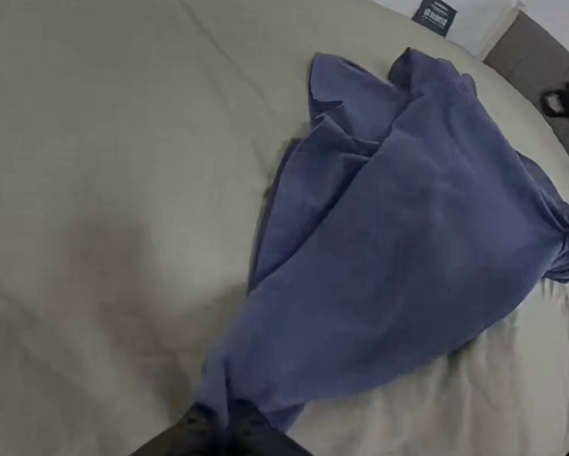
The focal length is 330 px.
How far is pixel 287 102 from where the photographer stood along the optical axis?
27.9 cm

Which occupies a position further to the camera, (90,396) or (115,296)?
(115,296)

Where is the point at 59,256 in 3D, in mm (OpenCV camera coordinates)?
(-111, 12, 136)

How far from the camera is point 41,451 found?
88 mm

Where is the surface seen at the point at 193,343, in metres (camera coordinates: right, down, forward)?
(-0.043, 0.055, 0.144)

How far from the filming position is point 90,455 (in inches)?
3.84

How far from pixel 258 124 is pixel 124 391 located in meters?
0.205

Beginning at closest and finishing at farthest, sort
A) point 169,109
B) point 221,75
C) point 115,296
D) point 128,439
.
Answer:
point 128,439 < point 115,296 < point 169,109 < point 221,75

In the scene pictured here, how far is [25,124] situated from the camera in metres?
0.166

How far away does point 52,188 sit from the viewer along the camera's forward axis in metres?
0.152

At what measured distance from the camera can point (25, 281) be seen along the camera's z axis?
12.2 centimetres

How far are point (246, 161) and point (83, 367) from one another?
16.1cm

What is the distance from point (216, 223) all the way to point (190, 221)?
0.015 metres

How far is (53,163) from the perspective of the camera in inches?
6.30

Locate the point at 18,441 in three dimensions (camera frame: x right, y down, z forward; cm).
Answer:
(-11.0, 8.9, 8.5)

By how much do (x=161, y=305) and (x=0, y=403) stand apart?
0.092 metres

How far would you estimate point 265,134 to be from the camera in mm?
242

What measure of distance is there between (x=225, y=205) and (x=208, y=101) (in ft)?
0.329

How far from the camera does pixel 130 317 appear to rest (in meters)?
0.137

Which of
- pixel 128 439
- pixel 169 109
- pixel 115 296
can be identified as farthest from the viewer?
pixel 169 109

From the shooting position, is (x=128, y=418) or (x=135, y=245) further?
(x=135, y=245)

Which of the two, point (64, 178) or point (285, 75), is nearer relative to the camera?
point (64, 178)
